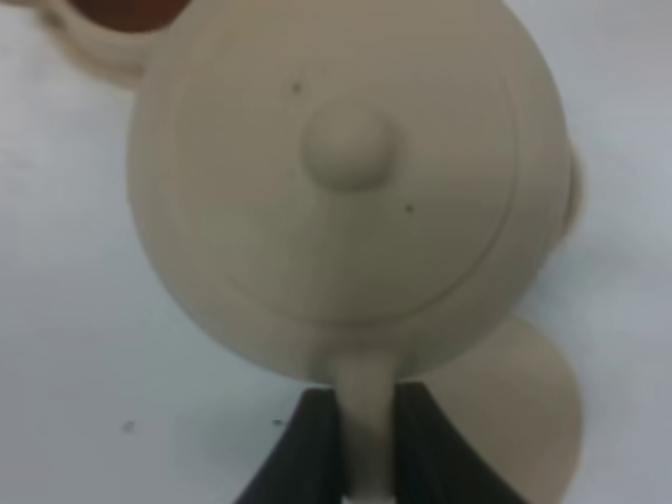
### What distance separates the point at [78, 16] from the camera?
203 millimeters

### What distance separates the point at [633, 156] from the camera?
291 millimeters

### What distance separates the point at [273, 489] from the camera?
83 millimeters

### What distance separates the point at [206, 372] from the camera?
252 millimeters

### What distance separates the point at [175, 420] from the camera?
251 millimeters

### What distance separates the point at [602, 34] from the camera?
281 millimeters

